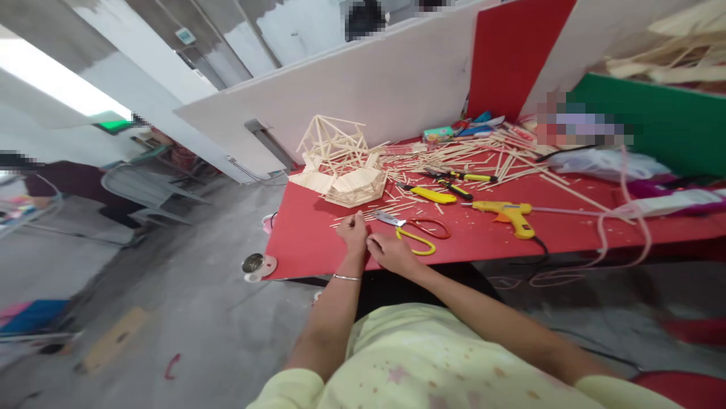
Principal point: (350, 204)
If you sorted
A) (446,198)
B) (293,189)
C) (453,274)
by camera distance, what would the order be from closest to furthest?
(446,198) → (453,274) → (293,189)

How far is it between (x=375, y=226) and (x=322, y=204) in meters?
0.226

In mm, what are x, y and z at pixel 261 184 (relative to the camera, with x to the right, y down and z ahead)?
(-1193, -365, 2391)

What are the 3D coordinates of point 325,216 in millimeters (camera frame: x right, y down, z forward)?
(-83, 50, 579)

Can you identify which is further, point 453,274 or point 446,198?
point 453,274

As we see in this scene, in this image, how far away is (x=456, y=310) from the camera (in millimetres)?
301

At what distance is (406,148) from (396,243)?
494 mm

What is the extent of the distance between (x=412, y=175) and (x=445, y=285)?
0.412 metres

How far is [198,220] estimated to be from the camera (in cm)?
204.6

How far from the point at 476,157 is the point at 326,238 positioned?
0.571 m

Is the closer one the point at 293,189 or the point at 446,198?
the point at 446,198

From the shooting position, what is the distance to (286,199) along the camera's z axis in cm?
64.8

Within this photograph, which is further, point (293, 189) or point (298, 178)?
point (293, 189)

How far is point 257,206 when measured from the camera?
75.36 inches

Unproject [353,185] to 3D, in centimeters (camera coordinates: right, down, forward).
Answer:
(0.6, -6.1, 41.9)

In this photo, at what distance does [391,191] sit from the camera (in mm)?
555

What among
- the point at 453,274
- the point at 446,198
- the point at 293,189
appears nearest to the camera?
the point at 446,198

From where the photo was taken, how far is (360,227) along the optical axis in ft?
1.326

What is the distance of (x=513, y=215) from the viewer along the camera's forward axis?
382 millimetres

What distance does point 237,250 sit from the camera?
1478mm

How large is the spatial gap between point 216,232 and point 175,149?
2080 mm

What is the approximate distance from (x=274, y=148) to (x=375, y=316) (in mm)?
782

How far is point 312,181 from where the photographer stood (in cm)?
47.3
